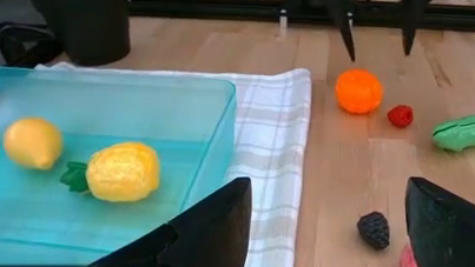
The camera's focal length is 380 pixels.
### If the gripper's fingertips can travel only 40 cm, is the yellow toy pineapple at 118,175 within reach?
A. No
B. Yes
B.

### Hey, how would you shift the yellow toy pineapple at 118,175 so it ends up where the lemon at 31,134 is? Use the camera's left/right, up/down and forward/back.
A. 9 cm right, 3 cm down and 4 cm forward
B. 9 cm left, 3 cm down and 4 cm forward
C. 9 cm left, 3 cm up and 4 cm forward
D. 9 cm right, 3 cm up and 4 cm forward
C.

